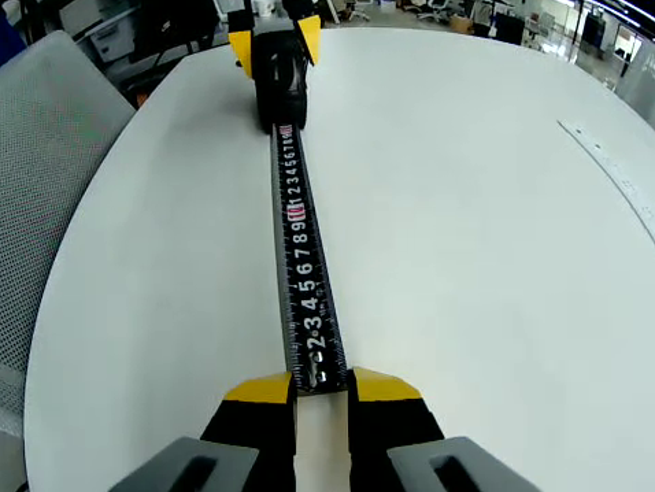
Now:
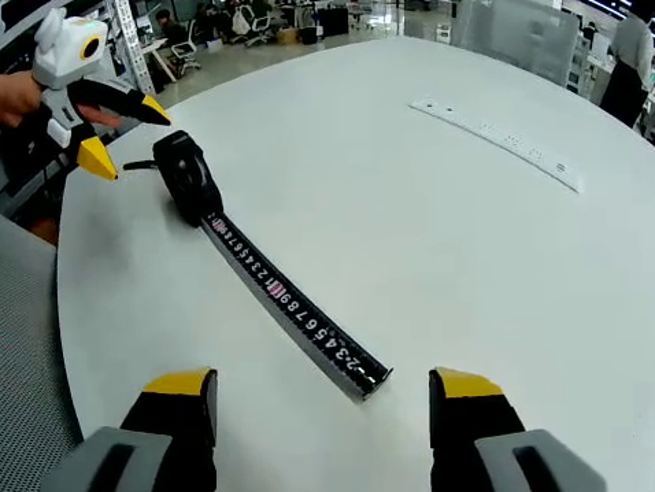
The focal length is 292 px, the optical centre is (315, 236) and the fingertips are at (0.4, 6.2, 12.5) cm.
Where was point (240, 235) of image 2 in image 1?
[299, 146]
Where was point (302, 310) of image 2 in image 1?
[306, 248]
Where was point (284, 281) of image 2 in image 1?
[309, 208]
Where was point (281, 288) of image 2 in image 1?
[302, 214]
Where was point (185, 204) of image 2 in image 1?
[265, 103]
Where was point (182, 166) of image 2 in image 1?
[274, 59]
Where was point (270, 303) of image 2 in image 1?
[280, 223]
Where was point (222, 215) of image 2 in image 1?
[297, 128]
